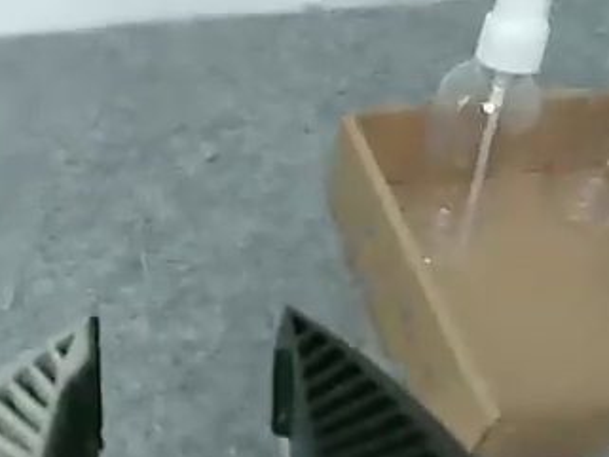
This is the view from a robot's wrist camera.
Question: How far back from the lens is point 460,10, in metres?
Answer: 0.549 metres

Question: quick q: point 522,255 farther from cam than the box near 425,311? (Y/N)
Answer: Y

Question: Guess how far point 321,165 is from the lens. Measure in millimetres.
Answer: 438 millimetres

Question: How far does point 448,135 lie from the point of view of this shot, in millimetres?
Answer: 359 millimetres

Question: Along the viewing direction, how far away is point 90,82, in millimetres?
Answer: 457 millimetres

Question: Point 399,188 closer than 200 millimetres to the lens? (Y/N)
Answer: N

